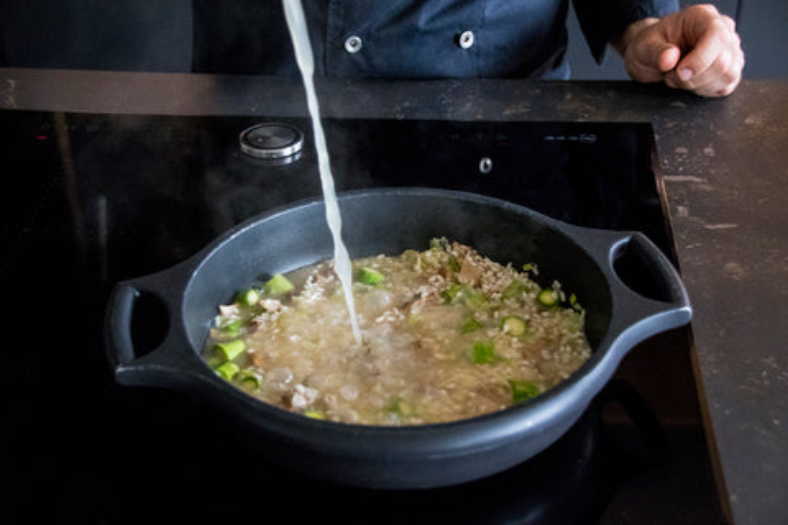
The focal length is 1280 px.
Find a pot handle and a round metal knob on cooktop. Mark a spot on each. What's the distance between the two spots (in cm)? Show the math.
Pot handle: pixel (164, 351), depth ≈ 76.1 cm
Round metal knob on cooktop: pixel (271, 141), depth ≈ 108.1 cm
Gap in the image plane ≈ 15.9 cm
Depth gap = 108.1 - 76.1 = 32.0 cm
Total distance = sqrt(gap in the image plane^2 + depth gap^2) = sqrt(15.9^2 + 32.0^2) = 35.7 cm
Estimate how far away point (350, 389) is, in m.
0.84
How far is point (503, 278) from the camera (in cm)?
94.4
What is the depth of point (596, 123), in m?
1.11
